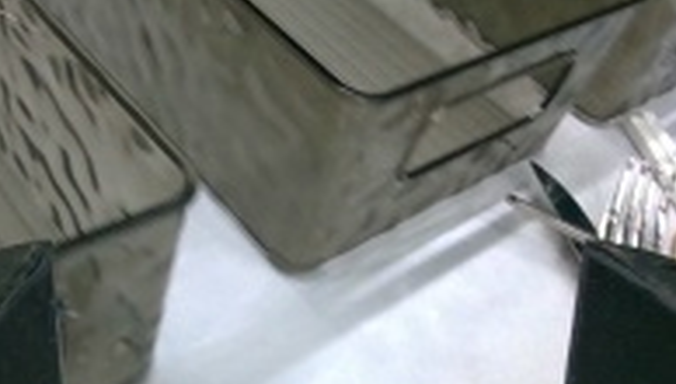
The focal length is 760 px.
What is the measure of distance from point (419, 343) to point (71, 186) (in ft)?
0.39

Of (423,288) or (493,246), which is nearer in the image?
(423,288)

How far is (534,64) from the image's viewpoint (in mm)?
256

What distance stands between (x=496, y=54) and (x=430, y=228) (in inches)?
3.02

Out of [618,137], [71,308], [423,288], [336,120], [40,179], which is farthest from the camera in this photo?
[618,137]

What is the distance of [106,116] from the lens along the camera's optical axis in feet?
0.59

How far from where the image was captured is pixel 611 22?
278 mm

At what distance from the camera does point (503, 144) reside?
0.966ft

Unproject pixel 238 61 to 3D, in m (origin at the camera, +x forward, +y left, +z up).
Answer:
(0.226, 0.030, 0.039)

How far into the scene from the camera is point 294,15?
359 mm

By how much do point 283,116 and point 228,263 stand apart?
5.6cm

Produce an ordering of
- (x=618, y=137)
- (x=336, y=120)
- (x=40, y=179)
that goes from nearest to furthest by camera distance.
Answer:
(x=336, y=120) < (x=40, y=179) < (x=618, y=137)

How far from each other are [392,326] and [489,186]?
0.09 metres

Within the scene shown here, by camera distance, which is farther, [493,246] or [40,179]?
[493,246]

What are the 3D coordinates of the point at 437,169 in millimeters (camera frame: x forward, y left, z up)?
(262, -33, 7)

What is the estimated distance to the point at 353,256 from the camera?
263 millimetres

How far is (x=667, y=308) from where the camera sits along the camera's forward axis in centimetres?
8.6

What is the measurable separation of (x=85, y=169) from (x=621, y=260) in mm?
147

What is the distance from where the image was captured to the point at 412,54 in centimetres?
36.3

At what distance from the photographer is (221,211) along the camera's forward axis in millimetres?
261

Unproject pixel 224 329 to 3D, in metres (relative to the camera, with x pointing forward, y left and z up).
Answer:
(0.228, 0.035, -0.042)

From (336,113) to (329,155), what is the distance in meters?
0.01

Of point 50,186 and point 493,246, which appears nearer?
point 50,186
